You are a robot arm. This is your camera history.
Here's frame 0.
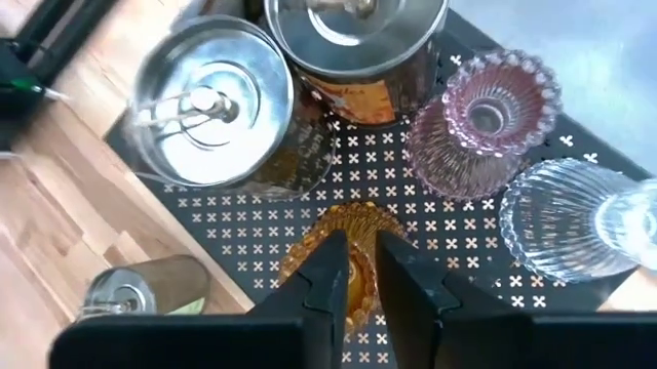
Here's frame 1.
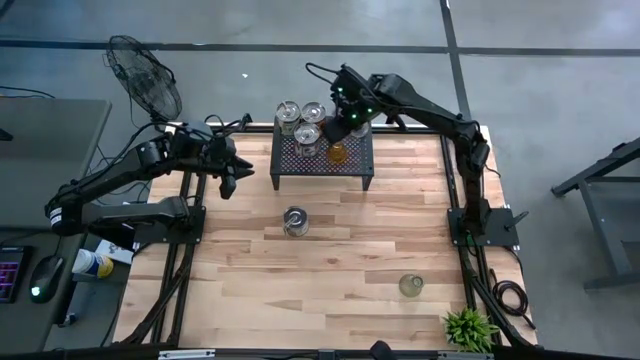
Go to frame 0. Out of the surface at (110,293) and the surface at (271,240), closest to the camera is the surface at (271,240).
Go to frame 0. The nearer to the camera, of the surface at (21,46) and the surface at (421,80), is the surface at (421,80).
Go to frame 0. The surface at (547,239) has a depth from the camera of 172 mm.
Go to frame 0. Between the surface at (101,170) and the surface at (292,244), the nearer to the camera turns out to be the surface at (292,244).
